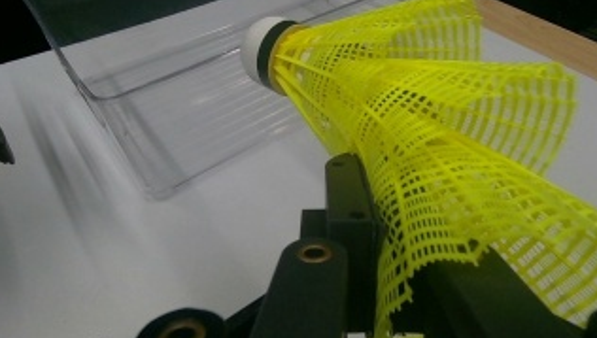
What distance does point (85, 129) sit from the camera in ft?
1.004

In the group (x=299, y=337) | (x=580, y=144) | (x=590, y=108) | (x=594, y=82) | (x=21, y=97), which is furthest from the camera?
(x=21, y=97)

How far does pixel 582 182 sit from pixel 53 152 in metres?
0.349

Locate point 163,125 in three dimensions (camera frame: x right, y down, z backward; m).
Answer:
(-0.096, -0.031, -0.304)

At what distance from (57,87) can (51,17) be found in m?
0.060

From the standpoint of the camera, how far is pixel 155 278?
0.222m

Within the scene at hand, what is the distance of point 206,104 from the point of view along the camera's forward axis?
0.317m

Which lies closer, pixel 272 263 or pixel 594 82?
pixel 272 263

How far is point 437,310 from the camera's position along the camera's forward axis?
66 millimetres

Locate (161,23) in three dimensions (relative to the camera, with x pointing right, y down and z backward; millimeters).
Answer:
(-124, -132, -381)

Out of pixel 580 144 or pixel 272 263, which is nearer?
pixel 272 263

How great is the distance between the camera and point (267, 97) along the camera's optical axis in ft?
1.044

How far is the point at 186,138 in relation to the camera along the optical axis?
29.2cm

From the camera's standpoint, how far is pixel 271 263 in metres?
0.223

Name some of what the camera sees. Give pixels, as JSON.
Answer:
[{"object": "yellow plastic mesh shuttlecock", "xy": [443, 123]}]

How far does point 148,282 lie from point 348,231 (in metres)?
0.175

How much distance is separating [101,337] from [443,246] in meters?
0.189

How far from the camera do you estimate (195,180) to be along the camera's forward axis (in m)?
0.268
